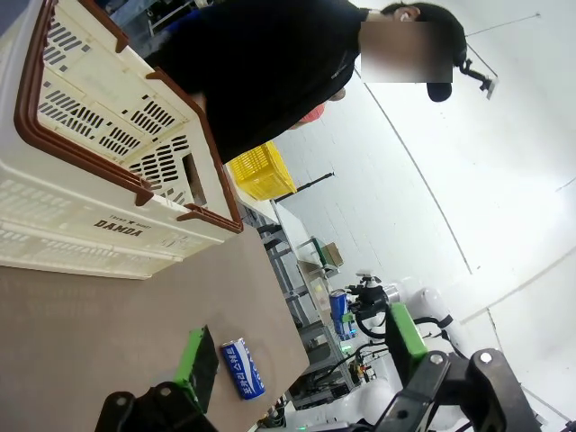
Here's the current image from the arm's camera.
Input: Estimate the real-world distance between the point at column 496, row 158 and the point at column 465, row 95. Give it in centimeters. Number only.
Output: 92.7
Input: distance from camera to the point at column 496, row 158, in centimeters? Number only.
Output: 355.3
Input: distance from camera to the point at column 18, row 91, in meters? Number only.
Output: 0.160
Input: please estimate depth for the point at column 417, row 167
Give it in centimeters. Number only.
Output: 391.3
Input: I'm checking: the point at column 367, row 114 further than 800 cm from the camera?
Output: No.
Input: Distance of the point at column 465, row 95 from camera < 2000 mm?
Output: No.
